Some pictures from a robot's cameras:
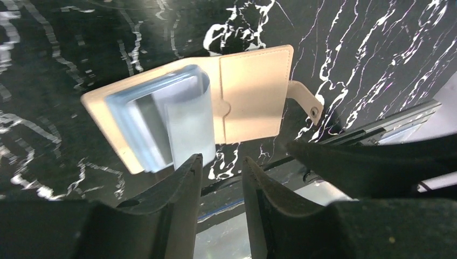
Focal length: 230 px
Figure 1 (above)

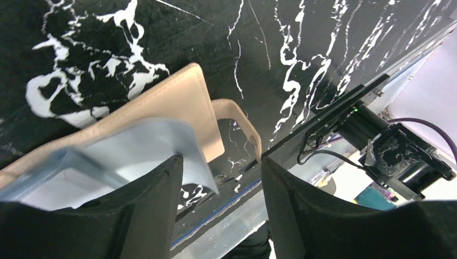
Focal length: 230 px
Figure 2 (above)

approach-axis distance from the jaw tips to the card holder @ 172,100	1.2 centimeters
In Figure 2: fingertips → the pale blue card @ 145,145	4.6 centimeters
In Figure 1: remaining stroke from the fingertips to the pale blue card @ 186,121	4.5 centimeters
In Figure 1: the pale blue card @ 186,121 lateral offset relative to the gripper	left: 2.9 centimeters
